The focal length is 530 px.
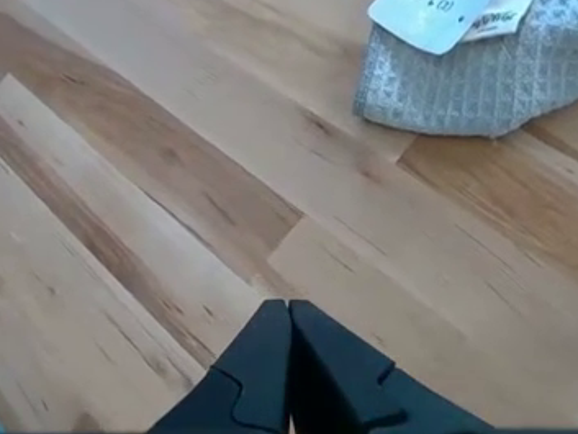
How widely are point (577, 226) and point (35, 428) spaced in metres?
0.274

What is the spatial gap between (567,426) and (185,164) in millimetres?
211

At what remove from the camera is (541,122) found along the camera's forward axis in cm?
24.6

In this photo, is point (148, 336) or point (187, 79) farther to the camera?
point (187, 79)

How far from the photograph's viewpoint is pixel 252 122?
285mm

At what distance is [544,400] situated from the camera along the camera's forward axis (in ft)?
0.698

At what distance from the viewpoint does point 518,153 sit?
0.245 metres

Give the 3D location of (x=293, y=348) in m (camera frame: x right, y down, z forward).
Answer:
(0.001, 0.021, 0.085)

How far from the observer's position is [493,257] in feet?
0.767

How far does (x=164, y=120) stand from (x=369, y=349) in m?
0.245

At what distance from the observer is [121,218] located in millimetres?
288

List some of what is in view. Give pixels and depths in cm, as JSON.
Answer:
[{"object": "white tag", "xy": [447, 5], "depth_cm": 24.5}]

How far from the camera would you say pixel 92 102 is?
1.044 ft

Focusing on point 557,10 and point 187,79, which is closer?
point 557,10

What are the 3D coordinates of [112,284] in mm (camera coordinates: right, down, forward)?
(-95, 36, 276)

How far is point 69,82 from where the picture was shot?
1.077ft

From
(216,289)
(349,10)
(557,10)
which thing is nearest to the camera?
(557,10)

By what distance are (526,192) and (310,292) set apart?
104mm
